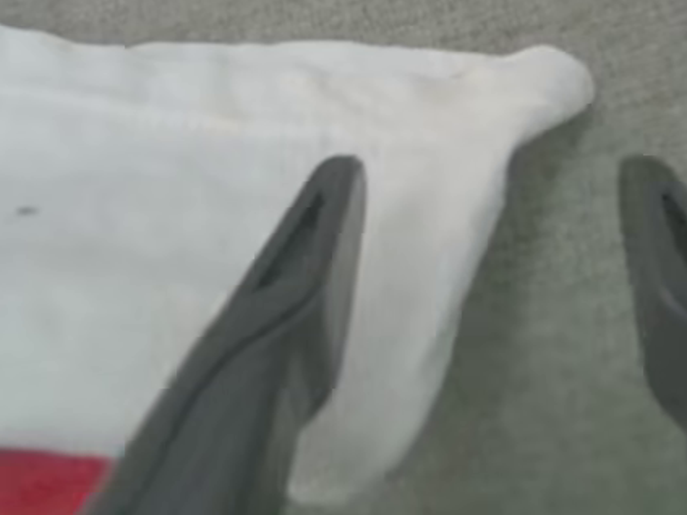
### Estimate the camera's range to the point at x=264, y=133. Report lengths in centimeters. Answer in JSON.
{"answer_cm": 14.1}

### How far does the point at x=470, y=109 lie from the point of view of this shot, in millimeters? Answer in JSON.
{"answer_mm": 132}

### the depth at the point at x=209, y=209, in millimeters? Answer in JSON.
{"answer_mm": 135}

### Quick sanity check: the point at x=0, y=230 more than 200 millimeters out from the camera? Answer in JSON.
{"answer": false}

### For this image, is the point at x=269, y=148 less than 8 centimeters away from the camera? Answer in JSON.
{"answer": false}

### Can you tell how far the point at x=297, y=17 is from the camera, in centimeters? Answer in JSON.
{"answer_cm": 15.5}

